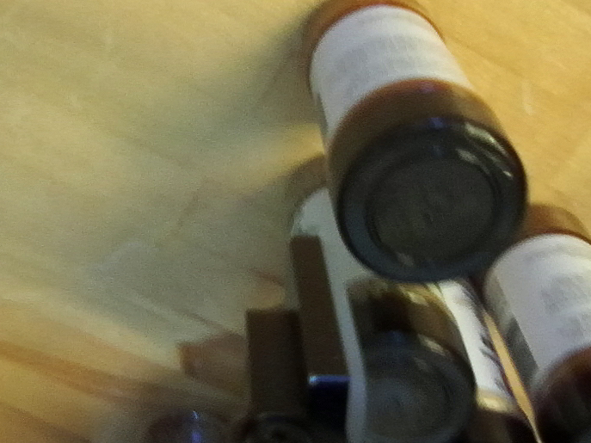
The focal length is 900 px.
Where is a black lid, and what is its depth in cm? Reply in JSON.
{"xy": [434, 188], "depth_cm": 20.5}
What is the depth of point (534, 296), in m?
0.289
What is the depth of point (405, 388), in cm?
23.5
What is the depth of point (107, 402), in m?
0.378
